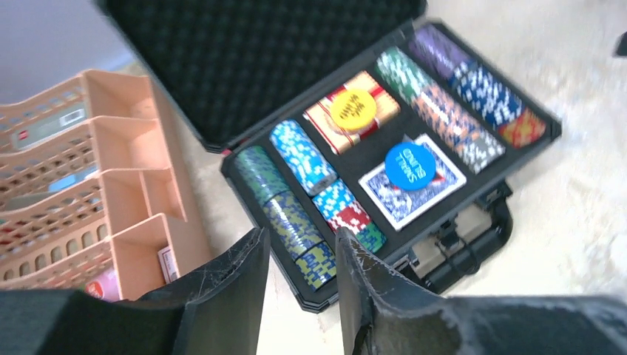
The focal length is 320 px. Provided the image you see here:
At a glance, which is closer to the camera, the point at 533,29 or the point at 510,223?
the point at 510,223

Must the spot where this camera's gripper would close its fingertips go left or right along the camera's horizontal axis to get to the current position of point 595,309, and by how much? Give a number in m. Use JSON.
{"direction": "right", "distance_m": 0.036}

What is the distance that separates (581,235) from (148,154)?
534 mm

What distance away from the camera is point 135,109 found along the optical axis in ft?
1.59

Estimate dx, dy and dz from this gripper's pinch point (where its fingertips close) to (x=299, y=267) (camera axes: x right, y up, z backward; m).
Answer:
(-0.011, -0.062, -0.171)

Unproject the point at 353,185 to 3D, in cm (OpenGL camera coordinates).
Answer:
(3.8, -0.5, -34.5)

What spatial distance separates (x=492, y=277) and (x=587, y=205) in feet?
0.44

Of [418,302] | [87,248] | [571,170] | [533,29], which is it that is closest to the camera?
[418,302]

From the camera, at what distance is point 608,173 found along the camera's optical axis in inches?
14.04

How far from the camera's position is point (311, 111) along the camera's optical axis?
376mm

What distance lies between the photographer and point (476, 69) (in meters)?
0.35

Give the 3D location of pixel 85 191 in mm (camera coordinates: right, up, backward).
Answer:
(-283, -14, -382)

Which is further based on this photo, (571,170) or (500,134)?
(571,170)

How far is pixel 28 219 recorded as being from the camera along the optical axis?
0.38 metres

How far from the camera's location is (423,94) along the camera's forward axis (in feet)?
1.15

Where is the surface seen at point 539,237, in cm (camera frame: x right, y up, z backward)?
(24.4, -6.3, -34.7)

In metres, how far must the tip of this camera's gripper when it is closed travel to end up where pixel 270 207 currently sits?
0.20

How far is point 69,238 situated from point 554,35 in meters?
0.72

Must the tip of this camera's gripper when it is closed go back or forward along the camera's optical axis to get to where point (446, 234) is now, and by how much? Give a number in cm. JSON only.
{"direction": "forward", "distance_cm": 16.7}

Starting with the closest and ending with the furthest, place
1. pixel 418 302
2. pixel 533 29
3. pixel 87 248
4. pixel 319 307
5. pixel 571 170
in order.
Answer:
1. pixel 418 302
2. pixel 319 307
3. pixel 87 248
4. pixel 571 170
5. pixel 533 29

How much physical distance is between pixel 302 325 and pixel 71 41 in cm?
54.1

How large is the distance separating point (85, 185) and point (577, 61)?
627mm

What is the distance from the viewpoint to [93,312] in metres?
0.04

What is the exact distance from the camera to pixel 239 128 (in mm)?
392

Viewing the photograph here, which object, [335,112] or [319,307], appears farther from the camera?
[335,112]

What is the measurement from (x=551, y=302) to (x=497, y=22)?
52.6 cm

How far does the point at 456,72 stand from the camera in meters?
0.35
